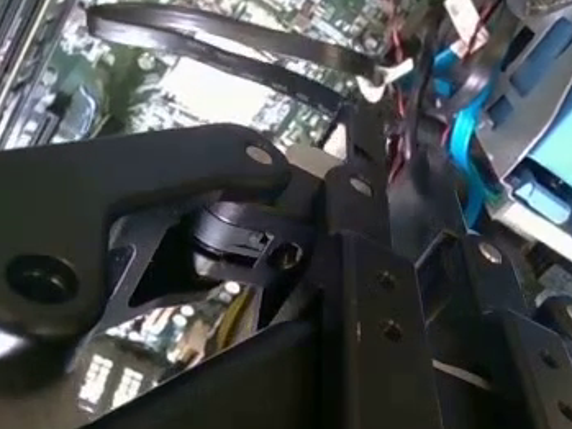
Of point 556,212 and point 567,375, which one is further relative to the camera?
point 556,212

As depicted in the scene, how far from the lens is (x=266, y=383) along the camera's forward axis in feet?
0.252

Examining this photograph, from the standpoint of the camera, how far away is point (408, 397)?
73 millimetres

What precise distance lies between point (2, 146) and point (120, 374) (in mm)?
152

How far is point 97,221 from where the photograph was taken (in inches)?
3.18

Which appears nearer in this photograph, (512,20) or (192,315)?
(512,20)

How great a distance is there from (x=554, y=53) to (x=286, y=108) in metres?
0.153

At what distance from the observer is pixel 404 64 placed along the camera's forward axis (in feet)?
0.799

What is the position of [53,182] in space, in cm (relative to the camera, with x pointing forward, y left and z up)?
(8.3, 2.8, 0.4)

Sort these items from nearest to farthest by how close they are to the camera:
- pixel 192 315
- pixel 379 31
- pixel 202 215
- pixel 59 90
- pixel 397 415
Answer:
pixel 397 415 → pixel 202 215 → pixel 379 31 → pixel 59 90 → pixel 192 315

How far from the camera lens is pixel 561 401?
0.263 feet

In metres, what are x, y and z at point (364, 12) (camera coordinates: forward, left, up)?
(0.307, -0.038, 0.098)

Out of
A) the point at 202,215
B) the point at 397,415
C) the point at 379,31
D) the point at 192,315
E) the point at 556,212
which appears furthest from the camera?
the point at 192,315

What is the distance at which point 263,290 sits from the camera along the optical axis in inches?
4.49

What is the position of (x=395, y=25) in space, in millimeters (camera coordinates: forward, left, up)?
(309, -54, 92)

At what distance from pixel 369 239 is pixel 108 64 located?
0.261m

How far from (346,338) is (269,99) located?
0.263 meters

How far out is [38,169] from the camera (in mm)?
84

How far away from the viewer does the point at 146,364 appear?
1.368 feet

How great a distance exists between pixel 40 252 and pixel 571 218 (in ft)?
0.613

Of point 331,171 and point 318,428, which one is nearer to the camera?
point 318,428

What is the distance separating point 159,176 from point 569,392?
0.207 ft

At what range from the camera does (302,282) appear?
101 millimetres
